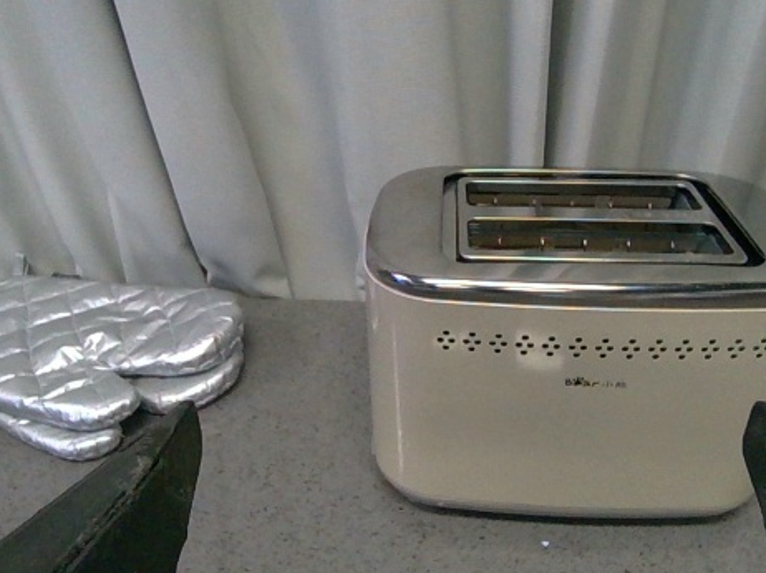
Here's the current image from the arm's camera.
**side-to-side offset of the toaster at (589,348) from fingertips
Use cm. A rough figure will do. Tell me briefly.**
8 cm to the right to line up with the toaster at (589,348).

**How far is it, along the gripper's heading, from the fingertips to the toaster at (589,348)? Use cm. A rough figure will do. Tell me briefly.**
Roughly 19 cm ahead of the tips.

